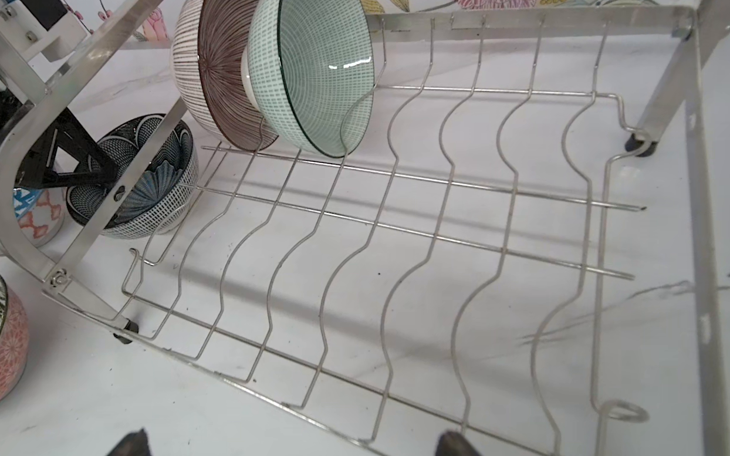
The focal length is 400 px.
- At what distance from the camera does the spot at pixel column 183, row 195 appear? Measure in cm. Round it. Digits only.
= 28
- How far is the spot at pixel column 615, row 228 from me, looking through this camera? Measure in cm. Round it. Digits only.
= 28
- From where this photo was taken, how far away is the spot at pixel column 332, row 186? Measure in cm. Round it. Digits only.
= 32
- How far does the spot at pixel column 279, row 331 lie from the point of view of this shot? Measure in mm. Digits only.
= 262
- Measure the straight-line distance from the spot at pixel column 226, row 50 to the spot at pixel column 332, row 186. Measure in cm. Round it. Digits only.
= 13
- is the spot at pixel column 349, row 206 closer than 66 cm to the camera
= Yes.
